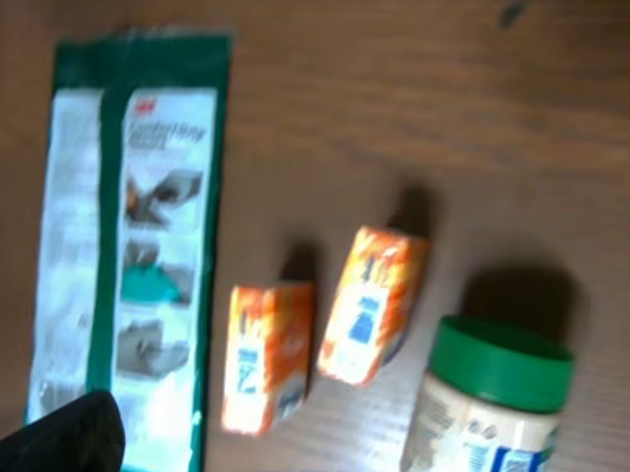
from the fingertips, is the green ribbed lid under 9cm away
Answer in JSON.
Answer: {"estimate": false}
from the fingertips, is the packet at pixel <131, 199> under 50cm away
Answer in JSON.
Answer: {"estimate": true}
